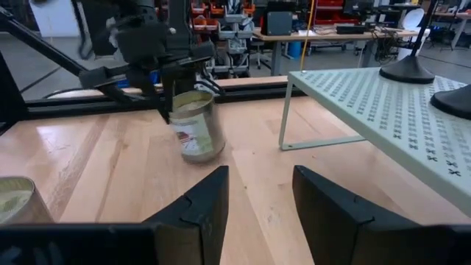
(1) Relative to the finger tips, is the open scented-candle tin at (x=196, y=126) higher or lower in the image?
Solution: higher
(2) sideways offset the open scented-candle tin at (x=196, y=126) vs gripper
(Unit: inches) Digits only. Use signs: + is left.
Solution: 2.8
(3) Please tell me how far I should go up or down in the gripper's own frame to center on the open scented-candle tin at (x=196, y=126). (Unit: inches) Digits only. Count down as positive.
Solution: 2.2
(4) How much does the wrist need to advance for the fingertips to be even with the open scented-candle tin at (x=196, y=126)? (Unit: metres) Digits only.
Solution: 0.228
